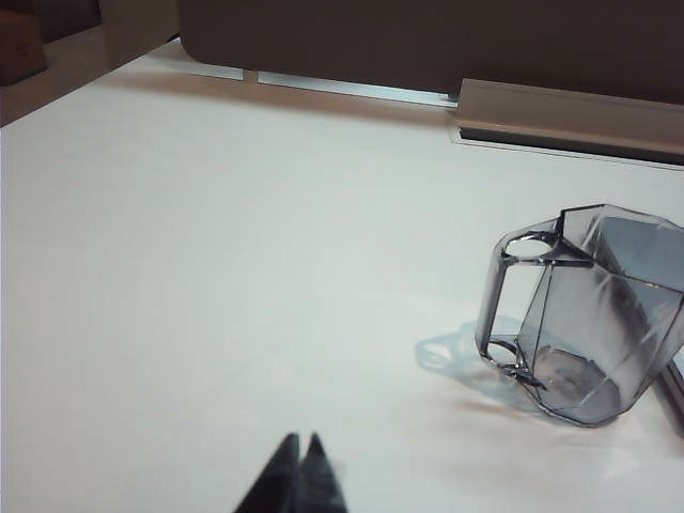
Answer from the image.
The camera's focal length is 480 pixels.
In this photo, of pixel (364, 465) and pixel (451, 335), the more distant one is pixel (451, 335).
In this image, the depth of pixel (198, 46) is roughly 28.4 inches.
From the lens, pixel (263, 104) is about 26.7 inches away.
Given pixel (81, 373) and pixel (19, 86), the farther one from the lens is pixel (19, 86).
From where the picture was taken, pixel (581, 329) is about 9.6 inches away.
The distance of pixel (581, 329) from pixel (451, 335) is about 3.7 inches.
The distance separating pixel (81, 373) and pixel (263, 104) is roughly 19.5 inches.
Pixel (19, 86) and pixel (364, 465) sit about 118.8 inches from each other.
